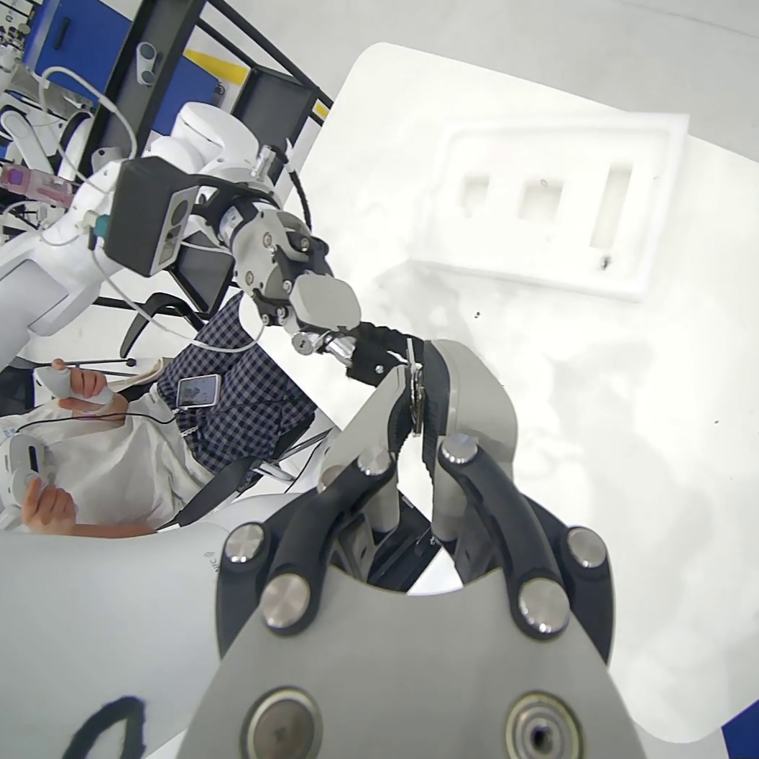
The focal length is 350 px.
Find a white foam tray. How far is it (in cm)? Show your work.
Position in the image: (555, 201)
Edges: (434, 169), (667, 209)
Size in pixels = sqrt((667 - 434)^2 + (209 - 169)^2) = 236 px
Real size ≈ 31.2 cm
Distance = focal length * real size / size in pixels = 350 * 31.2 / 236 = 46.3 cm
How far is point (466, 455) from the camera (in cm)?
8.5
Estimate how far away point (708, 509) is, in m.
0.37
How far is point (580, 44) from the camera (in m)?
1.02
